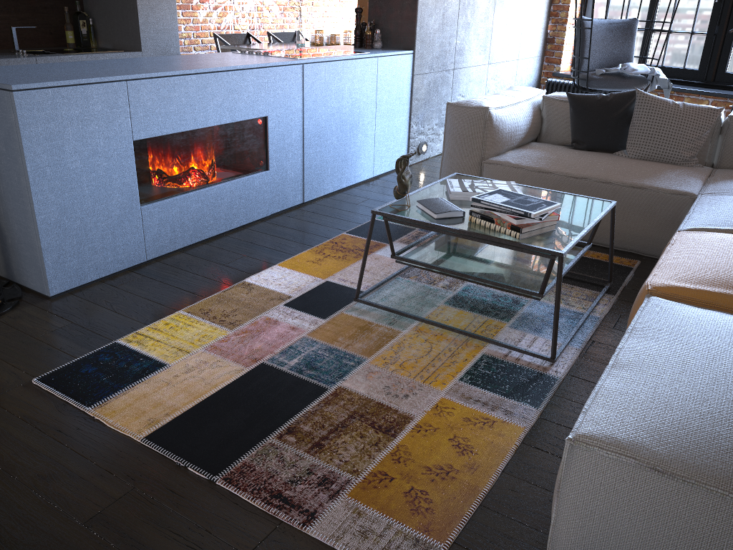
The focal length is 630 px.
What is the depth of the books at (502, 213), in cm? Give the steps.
Opposite edges: (470, 205), (560, 208)
Physical span ~ 33.0 cm
Span in the image = sqrt((560 - 470)**2 + (208 - 205)**2) = 90 px
Depth = focal length * physical span / span in the image = 630 * 33.0 / 90 = 231.0 cm
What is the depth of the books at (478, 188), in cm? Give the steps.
Opposite edges: (446, 189), (520, 189)
Physical span ~ 32.0 cm
Span in the image = 520 - 446 = 74 px
Depth = focal length * physical span / span in the image = 630 * 32.0 / 74 = 272.4 cm
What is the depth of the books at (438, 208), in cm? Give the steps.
Opposite edges: (417, 200), (464, 215)
Physical span ~ 19.5 cm
Span in the image = sqrt((464 - 417)**2 + (215 - 200)**2) = 49 px
Depth = focal length * physical span / span in the image = 630 * 19.5 / 49 = 250.7 cm
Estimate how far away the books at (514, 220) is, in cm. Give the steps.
Opposite edges: (470, 220), (555, 224)
Physical span ~ 31.8 cm
Span in the image = sqrt((555 - 470)**2 + (224 - 220)**2) = 85 px
Depth = focal length * physical span / span in the image = 630 * 31.8 / 85 = 235.7 cm
